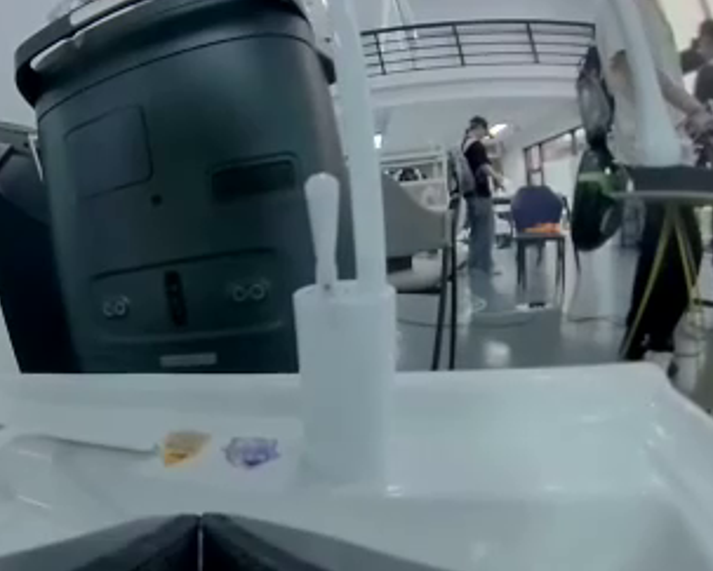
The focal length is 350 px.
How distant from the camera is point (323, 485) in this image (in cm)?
20.0

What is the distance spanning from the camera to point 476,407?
26.0 cm

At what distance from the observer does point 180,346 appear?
493 millimetres

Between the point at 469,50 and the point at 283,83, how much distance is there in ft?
20.358

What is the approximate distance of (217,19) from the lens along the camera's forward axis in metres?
0.438

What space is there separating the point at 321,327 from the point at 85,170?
508 mm

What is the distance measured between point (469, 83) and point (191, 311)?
619.3 cm

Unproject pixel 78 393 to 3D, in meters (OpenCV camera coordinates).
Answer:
(-0.268, 0.107, 0.267)

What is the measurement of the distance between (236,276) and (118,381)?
0.796ft

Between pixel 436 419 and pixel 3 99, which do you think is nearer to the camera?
pixel 436 419

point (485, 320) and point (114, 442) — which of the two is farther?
point (485, 320)

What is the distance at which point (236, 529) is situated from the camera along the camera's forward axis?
0.258 feet

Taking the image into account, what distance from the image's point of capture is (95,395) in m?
0.267

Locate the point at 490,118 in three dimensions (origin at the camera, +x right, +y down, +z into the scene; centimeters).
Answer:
(216.2, -251.7, 564.5)

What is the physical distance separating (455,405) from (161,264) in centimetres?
43.0

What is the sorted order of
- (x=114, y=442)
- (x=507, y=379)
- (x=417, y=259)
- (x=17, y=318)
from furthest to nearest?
1. (x=417, y=259)
2. (x=17, y=318)
3. (x=507, y=379)
4. (x=114, y=442)

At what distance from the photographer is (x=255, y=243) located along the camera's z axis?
19.22 inches

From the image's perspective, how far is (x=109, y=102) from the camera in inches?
16.78

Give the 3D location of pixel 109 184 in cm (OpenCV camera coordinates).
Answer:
(-35.6, -17.0, 44.5)

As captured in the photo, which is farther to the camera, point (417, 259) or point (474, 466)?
point (417, 259)

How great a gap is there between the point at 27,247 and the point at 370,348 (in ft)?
2.920

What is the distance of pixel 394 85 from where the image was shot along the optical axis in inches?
211.23

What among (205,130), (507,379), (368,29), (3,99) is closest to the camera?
(507,379)
